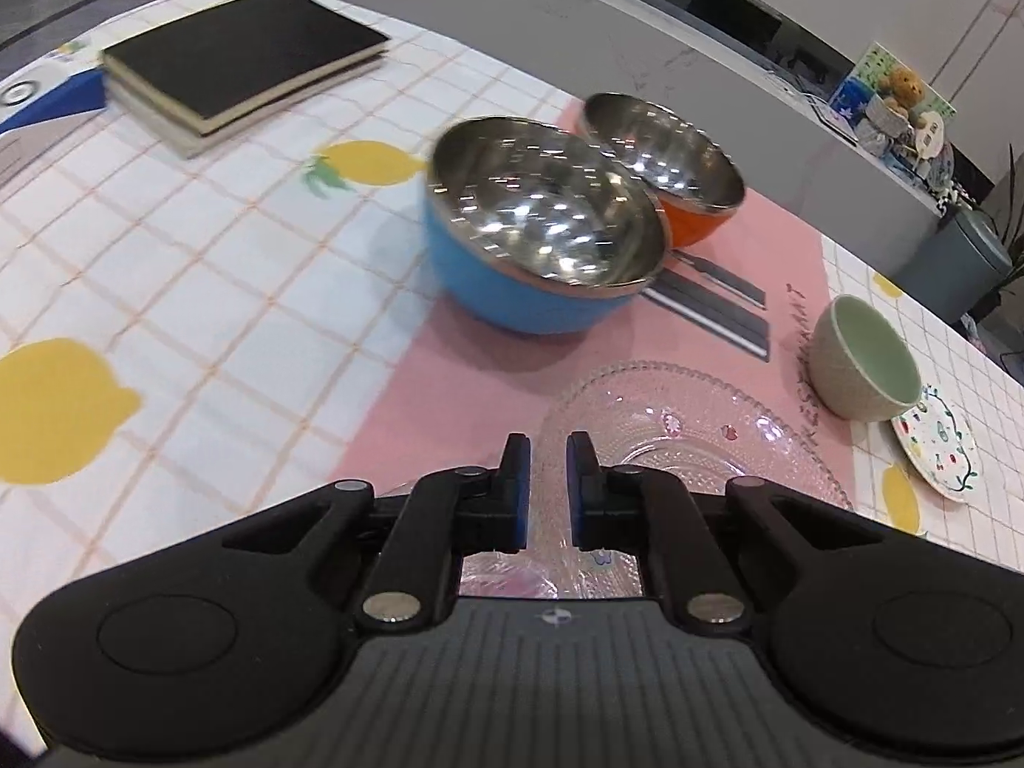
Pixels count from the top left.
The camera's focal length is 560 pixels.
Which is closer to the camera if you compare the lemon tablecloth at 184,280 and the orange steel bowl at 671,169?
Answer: The lemon tablecloth is nearer.
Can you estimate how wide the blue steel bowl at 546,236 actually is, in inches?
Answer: roughly 4.9 in
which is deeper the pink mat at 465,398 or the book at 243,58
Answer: Looks like the book.
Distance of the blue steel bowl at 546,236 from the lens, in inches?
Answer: 12.2 in.
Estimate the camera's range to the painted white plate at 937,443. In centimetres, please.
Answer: 40.7 cm from the camera.
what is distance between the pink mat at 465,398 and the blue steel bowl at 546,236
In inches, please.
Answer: About 4.0 in apart.
